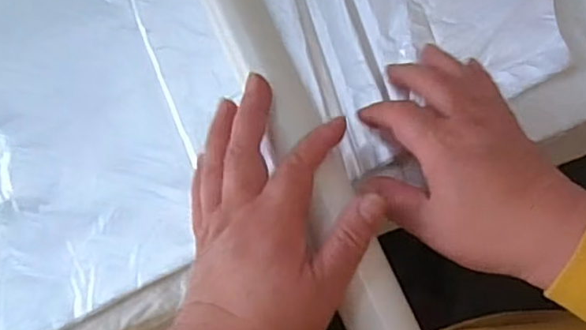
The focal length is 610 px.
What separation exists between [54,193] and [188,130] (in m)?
0.091

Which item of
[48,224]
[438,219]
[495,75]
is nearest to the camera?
[438,219]

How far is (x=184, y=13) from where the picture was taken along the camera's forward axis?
0.456 meters

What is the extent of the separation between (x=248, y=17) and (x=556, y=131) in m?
0.219

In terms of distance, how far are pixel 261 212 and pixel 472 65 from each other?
0.169 m

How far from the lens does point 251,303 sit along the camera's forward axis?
31.7cm

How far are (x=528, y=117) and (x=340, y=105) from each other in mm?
126

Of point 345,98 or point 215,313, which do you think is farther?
point 345,98

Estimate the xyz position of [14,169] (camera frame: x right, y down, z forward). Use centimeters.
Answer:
(-17.3, 0.0, 44.8)

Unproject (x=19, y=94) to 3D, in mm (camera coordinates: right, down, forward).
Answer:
(-178, -50, 460)

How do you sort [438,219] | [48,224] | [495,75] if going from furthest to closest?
[48,224], [495,75], [438,219]

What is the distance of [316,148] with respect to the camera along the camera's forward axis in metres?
0.354

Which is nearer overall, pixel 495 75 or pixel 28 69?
pixel 495 75

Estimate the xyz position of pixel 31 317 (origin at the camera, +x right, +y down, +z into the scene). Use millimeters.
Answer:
(-147, 88, 412)

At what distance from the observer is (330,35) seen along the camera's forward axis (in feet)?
1.387

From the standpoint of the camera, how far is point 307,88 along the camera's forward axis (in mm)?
417

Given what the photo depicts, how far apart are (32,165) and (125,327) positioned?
0.412ft

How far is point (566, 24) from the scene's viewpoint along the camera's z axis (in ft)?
1.273

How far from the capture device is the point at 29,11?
474mm

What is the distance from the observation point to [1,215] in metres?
0.437

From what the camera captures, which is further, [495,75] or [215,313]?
[495,75]

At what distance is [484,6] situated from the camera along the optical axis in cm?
40.7
